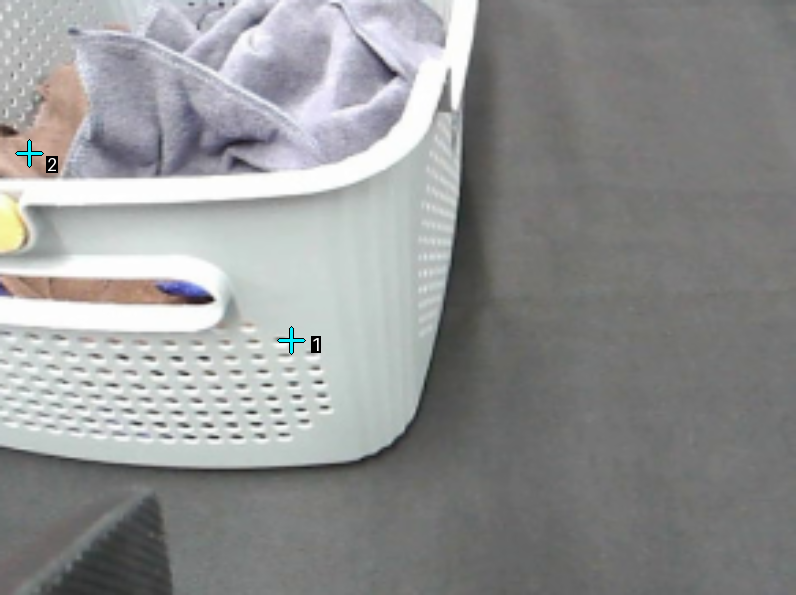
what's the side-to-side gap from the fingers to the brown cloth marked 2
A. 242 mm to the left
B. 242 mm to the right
A
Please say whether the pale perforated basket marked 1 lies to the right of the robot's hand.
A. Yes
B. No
B
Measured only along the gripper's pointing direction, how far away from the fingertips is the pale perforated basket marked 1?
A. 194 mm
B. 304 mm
A
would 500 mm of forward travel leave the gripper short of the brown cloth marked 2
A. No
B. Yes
A
